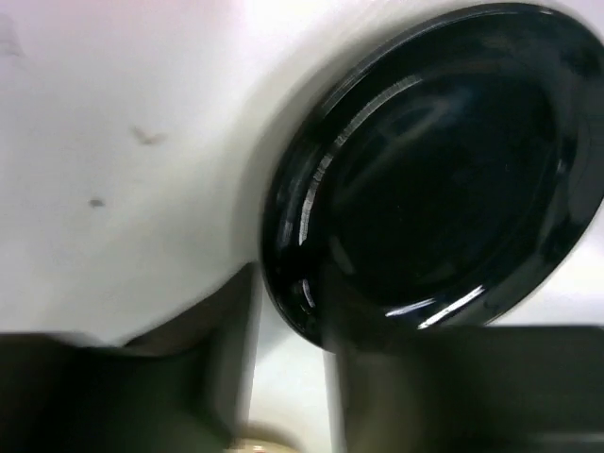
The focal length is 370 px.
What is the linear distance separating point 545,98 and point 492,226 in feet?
0.186

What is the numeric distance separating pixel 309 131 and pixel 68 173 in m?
0.077

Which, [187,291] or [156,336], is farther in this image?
[187,291]

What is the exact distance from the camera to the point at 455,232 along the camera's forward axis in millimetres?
165

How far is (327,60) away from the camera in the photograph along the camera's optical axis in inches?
4.59

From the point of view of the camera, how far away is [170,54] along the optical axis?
0.342 ft

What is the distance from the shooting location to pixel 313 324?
0.166m

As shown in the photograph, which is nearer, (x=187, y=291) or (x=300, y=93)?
(x=300, y=93)

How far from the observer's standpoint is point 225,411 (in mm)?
80

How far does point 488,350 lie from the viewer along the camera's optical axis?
0.033m

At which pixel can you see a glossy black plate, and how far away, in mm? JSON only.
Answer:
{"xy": [444, 161], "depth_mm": 145}

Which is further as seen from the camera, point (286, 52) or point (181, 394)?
point (286, 52)

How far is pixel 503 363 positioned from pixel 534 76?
0.460ft

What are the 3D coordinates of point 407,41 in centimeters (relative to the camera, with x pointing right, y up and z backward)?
(3.2, 5.9, -11.6)

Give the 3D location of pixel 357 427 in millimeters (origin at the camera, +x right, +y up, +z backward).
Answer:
(9, -33, -61)

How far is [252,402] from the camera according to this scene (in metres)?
0.200

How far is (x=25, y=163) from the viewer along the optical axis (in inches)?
4.30

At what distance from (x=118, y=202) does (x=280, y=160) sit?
56 mm
